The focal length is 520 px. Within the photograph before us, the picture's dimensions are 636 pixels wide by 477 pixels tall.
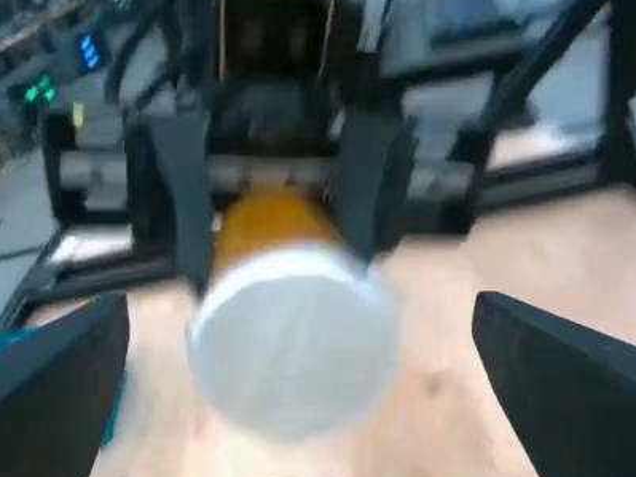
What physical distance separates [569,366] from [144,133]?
153 millimetres

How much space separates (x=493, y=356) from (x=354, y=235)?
63 mm

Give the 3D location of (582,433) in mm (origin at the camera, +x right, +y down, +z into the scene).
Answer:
(39, 29, 83)

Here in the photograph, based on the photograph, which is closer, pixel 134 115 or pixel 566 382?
pixel 566 382

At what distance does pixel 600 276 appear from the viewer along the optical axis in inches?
19.41

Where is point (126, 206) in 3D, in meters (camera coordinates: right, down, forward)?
(-0.084, -0.014, 0.217)

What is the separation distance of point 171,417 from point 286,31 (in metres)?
0.367

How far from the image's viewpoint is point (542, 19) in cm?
89.3

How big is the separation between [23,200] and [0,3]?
2305 millimetres

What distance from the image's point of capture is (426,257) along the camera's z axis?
0.566 m

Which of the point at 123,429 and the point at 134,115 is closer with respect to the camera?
the point at 134,115

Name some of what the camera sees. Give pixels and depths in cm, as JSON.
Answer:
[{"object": "white cap", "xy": [294, 334], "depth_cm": 10.8}]

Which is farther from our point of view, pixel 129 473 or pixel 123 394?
pixel 123 394

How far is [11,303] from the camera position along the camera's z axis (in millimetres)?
621

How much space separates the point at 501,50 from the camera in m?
0.850

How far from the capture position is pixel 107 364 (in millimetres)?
92

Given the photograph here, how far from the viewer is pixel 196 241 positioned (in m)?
0.148

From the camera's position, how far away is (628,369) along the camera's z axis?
76 millimetres
